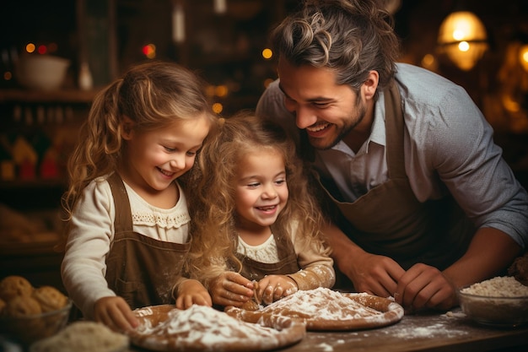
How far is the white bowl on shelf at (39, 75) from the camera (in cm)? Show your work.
Edge pixels: (16, 68), (66, 73)
True size ≈ 29.1 cm
Apparent size = √((66 - 16)² + (73 - 68)²) = 50 px
Focal length ≈ 610 px
Distance from the camera = focal length × true size / apparent size = 610 × 29.1 / 50 = 355.0 cm
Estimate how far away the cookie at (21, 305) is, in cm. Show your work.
Edge pixels: (5, 309), (41, 307)
True size ≈ 6.8 cm
Apparent size = √((41 - 5)² + (309 - 307)²) = 36 px
Distance from the camera = focal length × true size / apparent size = 610 × 6.8 / 36 = 115.2 cm
